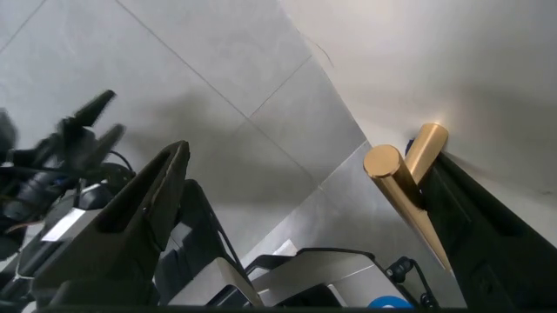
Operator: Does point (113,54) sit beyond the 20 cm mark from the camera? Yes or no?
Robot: Yes
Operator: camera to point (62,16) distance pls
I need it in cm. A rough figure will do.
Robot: 43
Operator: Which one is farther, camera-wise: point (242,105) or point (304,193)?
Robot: point (304,193)
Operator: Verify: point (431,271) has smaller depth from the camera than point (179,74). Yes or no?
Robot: No
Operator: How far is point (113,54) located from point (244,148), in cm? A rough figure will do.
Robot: 34
